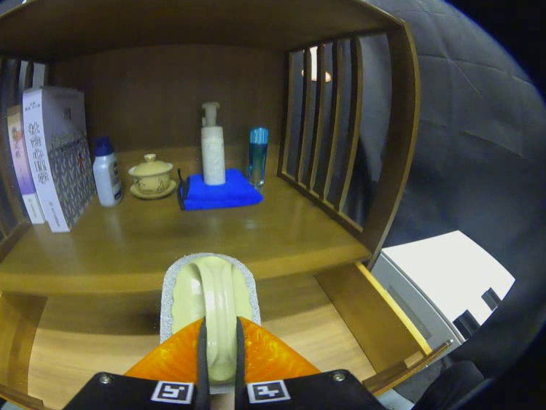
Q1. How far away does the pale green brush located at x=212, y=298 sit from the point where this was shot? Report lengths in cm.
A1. Maybe 13.6 centimetres.

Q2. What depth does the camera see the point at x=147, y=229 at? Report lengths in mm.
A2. That's 296 millimetres.

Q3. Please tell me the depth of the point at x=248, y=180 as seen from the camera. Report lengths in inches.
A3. It's roughly 19.1 inches from the lens.

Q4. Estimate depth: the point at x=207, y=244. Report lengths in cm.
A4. Close to 28.8 centimetres.

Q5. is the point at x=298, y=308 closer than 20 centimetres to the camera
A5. Nope

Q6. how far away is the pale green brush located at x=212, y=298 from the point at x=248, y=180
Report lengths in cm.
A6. Looks like 37.2 centimetres.

